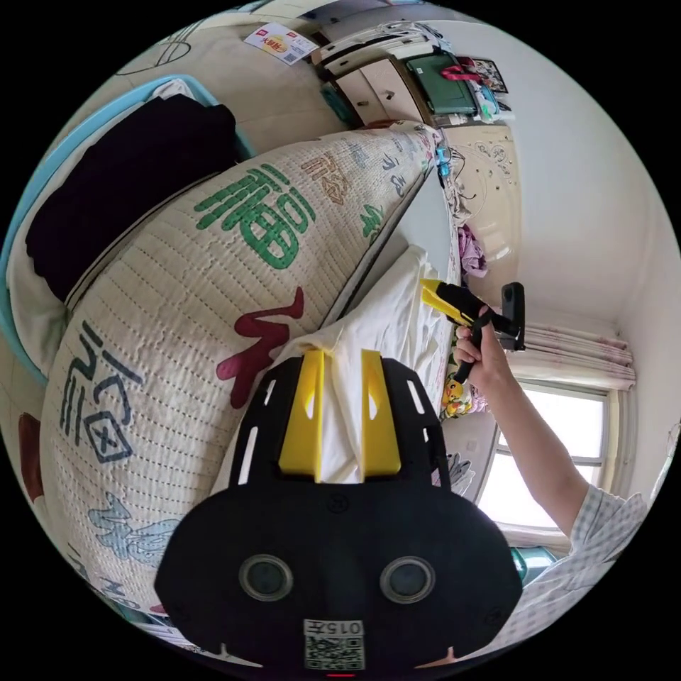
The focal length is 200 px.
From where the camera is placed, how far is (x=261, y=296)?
136 millimetres

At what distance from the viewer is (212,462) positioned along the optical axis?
4.28 inches

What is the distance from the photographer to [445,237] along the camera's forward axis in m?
0.771

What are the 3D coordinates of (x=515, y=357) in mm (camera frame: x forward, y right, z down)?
(1534, 1697, 97)

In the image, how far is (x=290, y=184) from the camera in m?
0.146

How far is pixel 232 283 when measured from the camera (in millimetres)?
117

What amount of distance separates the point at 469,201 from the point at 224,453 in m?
1.712

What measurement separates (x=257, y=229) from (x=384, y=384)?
0.141 m

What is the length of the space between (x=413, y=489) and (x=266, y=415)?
0.062 metres

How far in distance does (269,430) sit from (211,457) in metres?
0.088

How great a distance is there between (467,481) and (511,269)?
82.71 inches

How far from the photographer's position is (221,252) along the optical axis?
0.355ft

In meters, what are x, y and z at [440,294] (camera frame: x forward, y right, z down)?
(0.252, 0.133, -0.073)

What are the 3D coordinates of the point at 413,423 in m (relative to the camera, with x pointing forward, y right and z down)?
(0.075, 0.028, 0.031)

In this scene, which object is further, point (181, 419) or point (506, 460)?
point (506, 460)

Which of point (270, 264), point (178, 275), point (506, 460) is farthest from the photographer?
point (506, 460)

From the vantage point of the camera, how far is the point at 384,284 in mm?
243

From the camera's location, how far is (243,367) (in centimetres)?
13.1

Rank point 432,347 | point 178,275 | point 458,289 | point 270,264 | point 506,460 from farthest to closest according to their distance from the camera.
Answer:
point 506,460
point 432,347
point 458,289
point 270,264
point 178,275

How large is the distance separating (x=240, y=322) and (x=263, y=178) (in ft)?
0.431

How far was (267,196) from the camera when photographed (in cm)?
13.1

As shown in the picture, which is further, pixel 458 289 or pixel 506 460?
pixel 506 460
